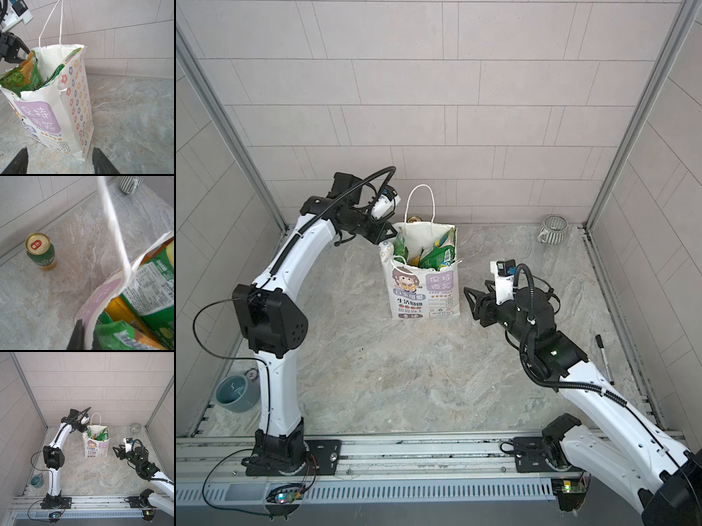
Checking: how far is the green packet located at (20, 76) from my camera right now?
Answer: about 8.8 inches
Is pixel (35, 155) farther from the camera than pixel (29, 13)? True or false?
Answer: true
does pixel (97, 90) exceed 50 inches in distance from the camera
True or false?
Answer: false
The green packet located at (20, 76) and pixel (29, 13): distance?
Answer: about 6.4 inches
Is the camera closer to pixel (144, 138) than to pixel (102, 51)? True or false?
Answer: true
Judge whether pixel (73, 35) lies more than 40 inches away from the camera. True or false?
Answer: false
